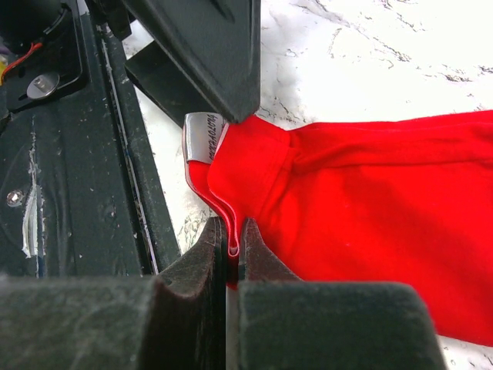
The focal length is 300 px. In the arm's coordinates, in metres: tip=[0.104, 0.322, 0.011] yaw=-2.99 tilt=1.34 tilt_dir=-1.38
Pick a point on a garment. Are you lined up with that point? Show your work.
Garment: at (372, 200)
Where the gripper would land if lowered straight down: (237, 226)
Gap right in the picture ≈ 0.064 m
Gap up in the picture ≈ 0.004 m
Picture right, in the arm's axes = (cos(yaw), sin(yaw)) = (cos(-2.99), sin(-2.99)) = (-0.989, -0.151)
Picture up, in the arm's axes = (-sin(yaw), cos(yaw)) = (0.151, -0.989)
Move = gap right × picture right + gap up × picture up = 0.064 × (-0.989, -0.151) + 0.004 × (0.151, -0.989) = (-0.063, -0.014) m
New position = tip + move = (0.104, 0.322) + (-0.063, -0.014) = (0.041, 0.308) m
Length of the move = √((-0.063)² + (-0.014)²) = 0.065 m
Lined up (within 0.02 m)? 0.065 ≥ 0.02, so no
